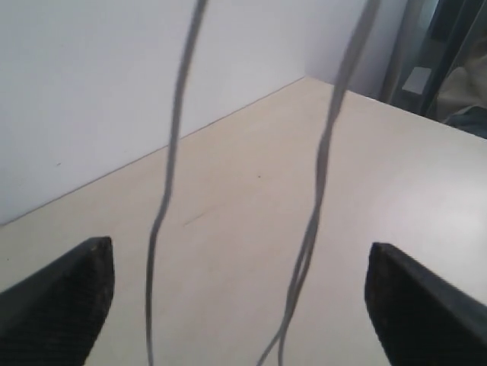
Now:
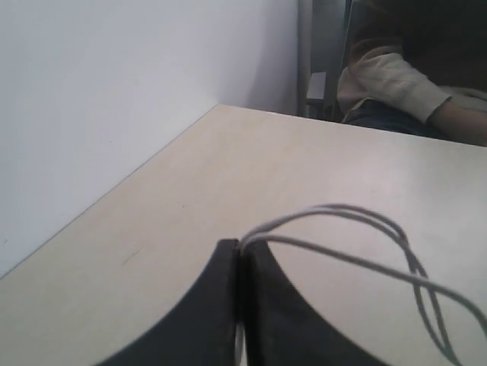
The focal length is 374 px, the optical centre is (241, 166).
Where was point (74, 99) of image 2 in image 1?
[171, 16]
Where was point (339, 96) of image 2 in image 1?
[442, 97]
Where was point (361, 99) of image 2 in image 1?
[470, 105]
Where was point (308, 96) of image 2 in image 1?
[404, 87]
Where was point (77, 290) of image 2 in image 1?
[128, 240]
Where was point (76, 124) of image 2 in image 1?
[165, 48]
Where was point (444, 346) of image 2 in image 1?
out of view
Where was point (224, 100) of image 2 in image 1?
[315, 70]
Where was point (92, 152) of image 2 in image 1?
[172, 87]
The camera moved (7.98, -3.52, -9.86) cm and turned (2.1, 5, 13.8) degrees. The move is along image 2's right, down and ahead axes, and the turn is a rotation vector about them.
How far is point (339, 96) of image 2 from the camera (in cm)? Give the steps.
Match in image 1: (442, 97)
Lens distortion: small
Without the rotation = (442, 97) rotated by (-2.1, -5, -13.8) degrees = (381, 73)
Shift in x = 381 - 339 = 42 px
Pixels from centre = 381 - 241 = 140 px
Depth = (focal length × move right - pixels from centre × move ahead) / shift = (374 × 7.98 - 140 × (-9.86)) / 42 = (2984.52 - (-1380.4)) / 42 = 4364.92 / 42 = 103.9 cm
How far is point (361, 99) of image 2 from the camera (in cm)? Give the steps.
Match in image 1: (470, 105)
Lens distortion: small
Without the rotation = (470, 105) rotated by (-2.1, -5, -13.8) degrees = (408, 75)
Shift in x = 408 - 361 = 47 px
Pixels from centre = 408 - 241 = 167 px
Depth = (focal length × move right - pixels from centre × move ahead) / shift = (374 × 7.98 - 167 × (-9.86)) / 47 = (2984.52 - (-1646.62)) / 47 = 4631.14 / 47 = 98.5 cm
